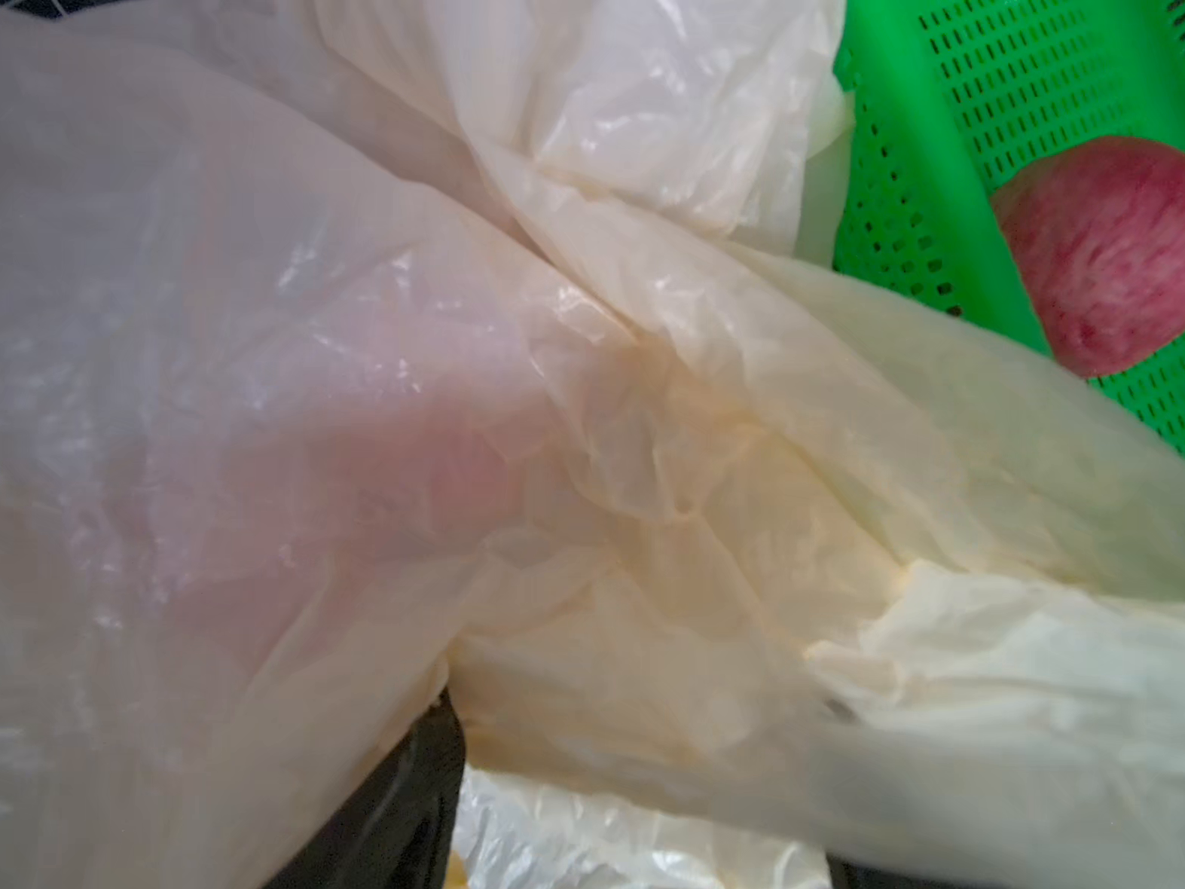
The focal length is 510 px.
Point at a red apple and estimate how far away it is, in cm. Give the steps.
Location: (1123, 259)
Endpoints: (1086, 143), (1172, 340)
Size in pixels = sqrt((1172 - 1086)**2 + (340 - 143)**2) = 215 px
Real size ~ 6.6 cm
Distance = focal length * real size / size in pixels = 510 * 6.6 / 215 = 15.7 cm
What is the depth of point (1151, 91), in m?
0.255
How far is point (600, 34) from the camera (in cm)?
10.0
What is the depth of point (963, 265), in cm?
12.6
